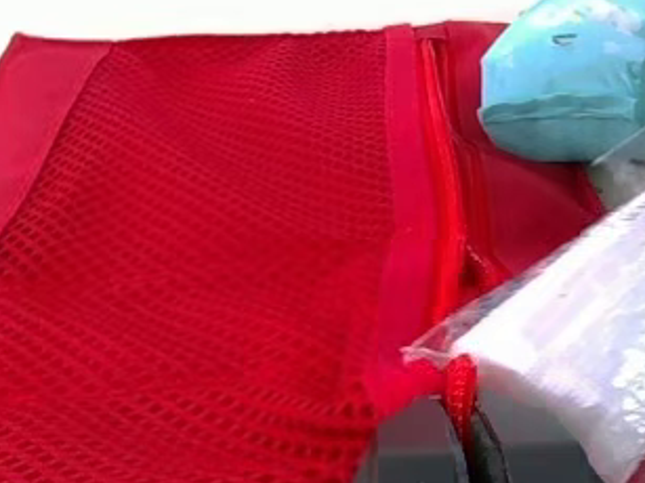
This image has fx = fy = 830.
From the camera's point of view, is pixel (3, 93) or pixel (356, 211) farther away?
Pixel (3, 93)
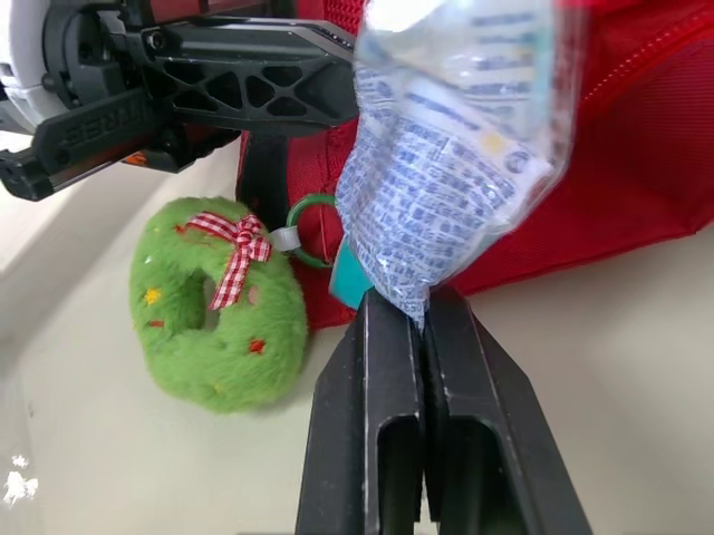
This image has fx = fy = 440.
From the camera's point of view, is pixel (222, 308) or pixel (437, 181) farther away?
Pixel (222, 308)
